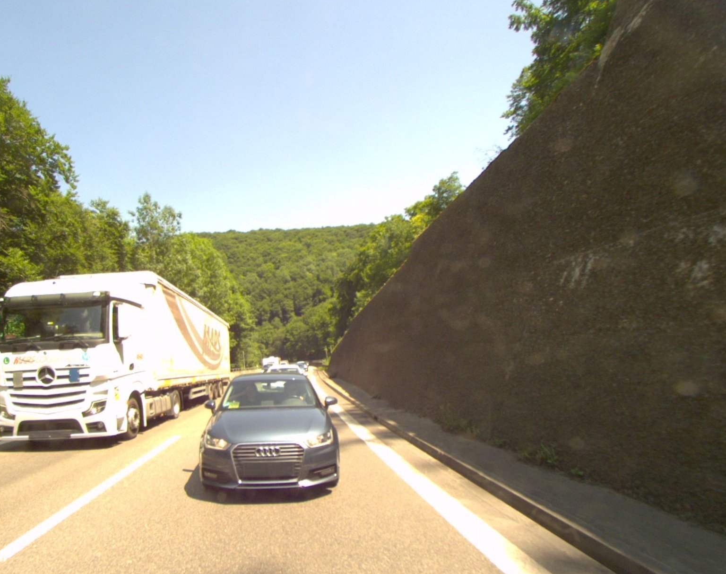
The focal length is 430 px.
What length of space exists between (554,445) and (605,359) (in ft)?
3.76

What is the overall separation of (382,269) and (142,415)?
71.4m

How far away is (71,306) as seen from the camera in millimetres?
7622

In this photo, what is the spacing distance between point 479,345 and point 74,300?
7.87m

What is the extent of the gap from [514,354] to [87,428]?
24.9 ft

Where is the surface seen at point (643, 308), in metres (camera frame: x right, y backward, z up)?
(2.74, -5.13, -0.29)

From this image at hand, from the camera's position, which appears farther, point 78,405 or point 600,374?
point 78,405

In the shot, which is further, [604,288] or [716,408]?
[604,288]

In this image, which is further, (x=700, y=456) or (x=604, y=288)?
(x=604, y=288)

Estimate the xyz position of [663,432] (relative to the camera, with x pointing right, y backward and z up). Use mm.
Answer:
(2556, -4251, -1319)

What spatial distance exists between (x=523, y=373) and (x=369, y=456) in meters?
2.73

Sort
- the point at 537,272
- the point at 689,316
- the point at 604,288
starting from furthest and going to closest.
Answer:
the point at 537,272 → the point at 604,288 → the point at 689,316

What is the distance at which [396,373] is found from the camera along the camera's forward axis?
13.7m

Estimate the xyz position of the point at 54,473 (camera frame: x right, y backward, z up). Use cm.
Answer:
(-505, -579, -298)

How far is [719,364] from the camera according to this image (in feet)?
13.4

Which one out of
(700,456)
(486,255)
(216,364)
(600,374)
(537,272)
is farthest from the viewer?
(216,364)

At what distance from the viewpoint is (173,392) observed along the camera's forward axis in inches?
534

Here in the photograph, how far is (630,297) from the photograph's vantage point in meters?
5.38

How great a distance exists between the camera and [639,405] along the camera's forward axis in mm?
4624

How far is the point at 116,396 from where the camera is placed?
7.58m

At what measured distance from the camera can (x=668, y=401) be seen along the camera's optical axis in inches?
171

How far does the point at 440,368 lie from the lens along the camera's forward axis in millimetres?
10132

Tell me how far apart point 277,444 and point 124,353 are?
5270mm
